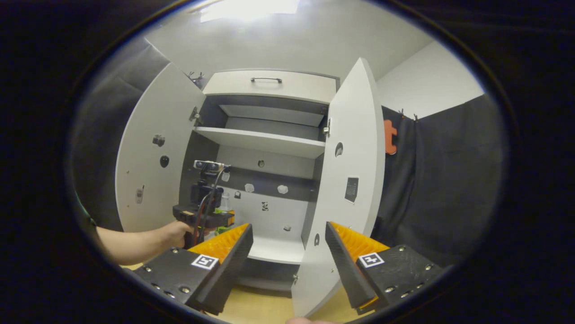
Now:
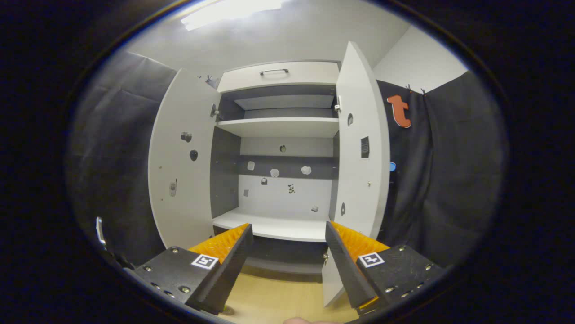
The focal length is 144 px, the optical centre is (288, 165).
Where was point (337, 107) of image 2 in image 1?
[326, 130]
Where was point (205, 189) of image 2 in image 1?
[173, 199]
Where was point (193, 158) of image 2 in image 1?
[163, 165]
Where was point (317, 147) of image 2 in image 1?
[297, 166]
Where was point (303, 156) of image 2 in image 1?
[281, 174]
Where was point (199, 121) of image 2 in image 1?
[177, 122]
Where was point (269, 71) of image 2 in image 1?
[262, 79]
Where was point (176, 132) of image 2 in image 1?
[150, 132]
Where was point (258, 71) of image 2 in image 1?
[250, 77]
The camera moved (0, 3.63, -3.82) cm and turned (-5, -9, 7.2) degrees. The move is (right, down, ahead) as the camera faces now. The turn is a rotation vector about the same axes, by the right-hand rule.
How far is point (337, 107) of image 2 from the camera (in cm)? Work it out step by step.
Same point in image 1: (326, 130)
Lens distortion: too large to triangulate
Estimated depth ≈ 41.8 cm
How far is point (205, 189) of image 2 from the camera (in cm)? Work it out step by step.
Same point in image 1: (173, 199)
Lens distortion: too large to triangulate
Estimated depth ≈ 45.4 cm
